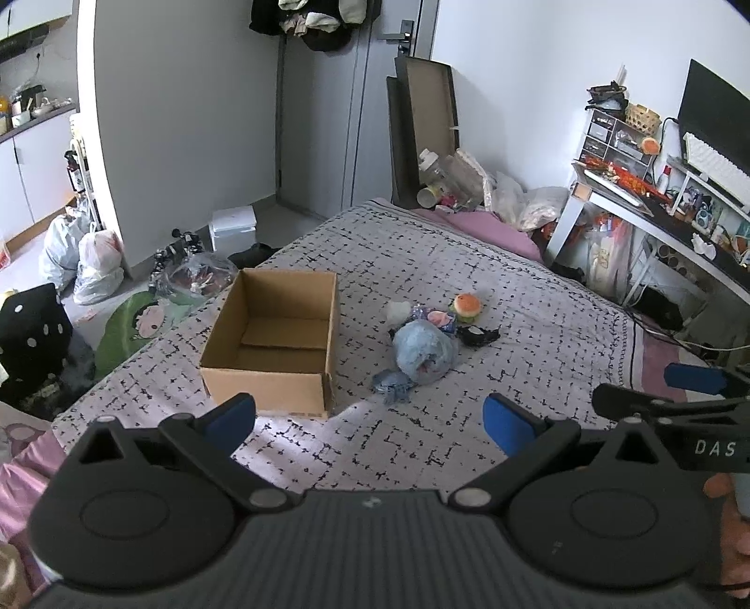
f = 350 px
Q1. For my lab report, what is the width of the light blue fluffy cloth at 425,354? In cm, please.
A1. 8.8 centimetres

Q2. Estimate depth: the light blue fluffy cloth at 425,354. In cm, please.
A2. 44.0 centimetres

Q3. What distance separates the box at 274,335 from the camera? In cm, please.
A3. 51.8 centimetres

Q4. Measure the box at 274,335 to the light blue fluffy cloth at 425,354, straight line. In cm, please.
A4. 23.1 centimetres

